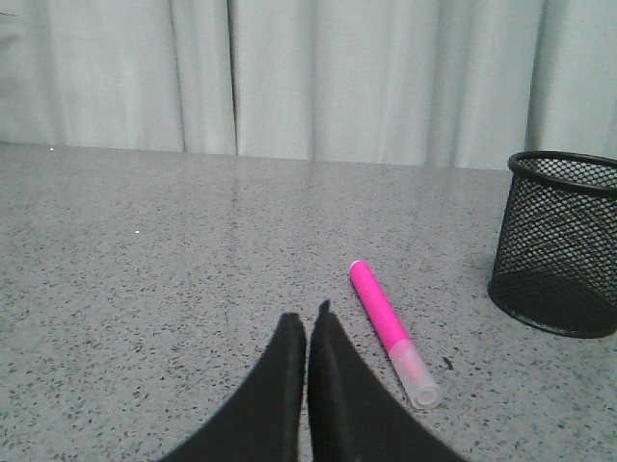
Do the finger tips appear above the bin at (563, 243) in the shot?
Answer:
no
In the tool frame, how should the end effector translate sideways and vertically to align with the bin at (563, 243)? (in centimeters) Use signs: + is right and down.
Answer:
(+15.3, +4.5)
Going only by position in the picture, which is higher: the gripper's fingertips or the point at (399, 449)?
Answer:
the gripper's fingertips
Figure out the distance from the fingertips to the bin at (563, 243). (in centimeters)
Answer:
22.5
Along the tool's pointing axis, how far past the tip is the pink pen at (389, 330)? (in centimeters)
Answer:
13.0
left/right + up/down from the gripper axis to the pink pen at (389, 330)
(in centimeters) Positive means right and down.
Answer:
(+4.8, +8.5)
